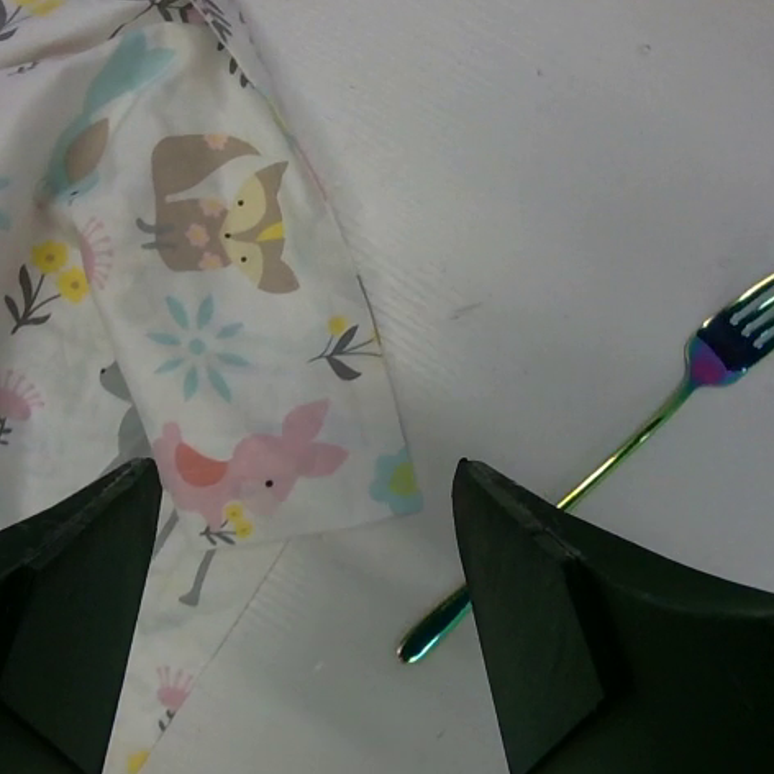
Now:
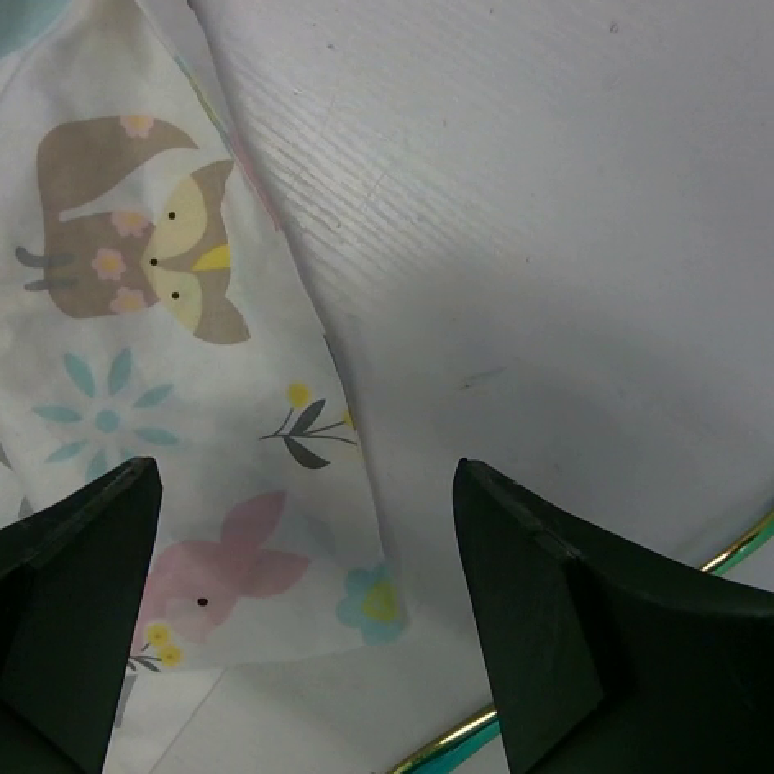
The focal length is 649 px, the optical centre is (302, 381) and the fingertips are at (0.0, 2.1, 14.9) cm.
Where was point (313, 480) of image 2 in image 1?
[349, 388]
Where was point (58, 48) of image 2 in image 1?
[164, 87]
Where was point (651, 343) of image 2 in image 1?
[583, 280]
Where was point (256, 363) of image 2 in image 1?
[304, 305]
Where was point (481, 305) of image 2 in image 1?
[462, 259]
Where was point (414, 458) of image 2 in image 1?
[422, 369]
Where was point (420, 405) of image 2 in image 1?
[425, 329]
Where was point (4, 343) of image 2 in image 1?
[125, 286]
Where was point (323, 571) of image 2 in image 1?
[359, 458]
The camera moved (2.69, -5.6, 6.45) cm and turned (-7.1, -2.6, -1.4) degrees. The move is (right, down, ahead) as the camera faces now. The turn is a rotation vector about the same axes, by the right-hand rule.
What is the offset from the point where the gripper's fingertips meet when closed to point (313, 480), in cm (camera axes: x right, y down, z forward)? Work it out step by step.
Same point in image 1: (349, 388)
Lens distortion: small
Without the rotation = (349, 388) rotated by (7.1, 2.6, 1.4) degrees = (380, 309)
Disparity in y = 309 - 480 = -171 px
Pixels from centre = 309 - 381 = -72 px
Depth = (focal length * move down - pixels from centre * move ahead) / disparity = (649 * (-5.6) - (-72) * 6.45) / (-171) = (-3634.4 - (-464.4)) / (-171) = -3170 / (-171) = 18.5 cm
Right of the camera = (x - centre x) * depth / focal length = (313 - 302) * 18.5 / 649 = 0.3 cm
Down from the camera = (y - centre y) * depth / focal length = (480 - 381) * 18.5 / 649 = 2.8 cm
From the fingertips = (right, down, depth) - fingertips = (0.3, 2.8, 18.5) - (0.0, 2.1, 14.9) = (0.3, 0.7, 3.6) cm
Between the fingers? no
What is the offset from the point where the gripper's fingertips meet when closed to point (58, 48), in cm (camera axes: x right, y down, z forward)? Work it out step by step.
Same point in image 1: (164, 87)
Lens distortion: small
Without the rotation = (164, 87) rotated by (7.1, 2.6, 1.4) degrees = (195, -16)
Disparity in x = 195 - 58 = 137 px
Pixels from centre = 195 - 302 = -107 px
Depth = (focal length * move right - pixels from centre * move ahead) / disparity = (649 * 2.69 - (-107) * 6.45) / 137 = (1745.81 - (-690.15)) / 137 = 2435.96 / 137 = 17.8 cm
Right of the camera: about -6.8 cm
Down from the camera: about -9.3 cm
From the fingertips = (right, down, depth) - fingertips = (-6.8, -9.3, 17.8) - (0.0, 2.1, 14.9) = (-6.8, -11.4, 2.9) cm
Between the fingers? no
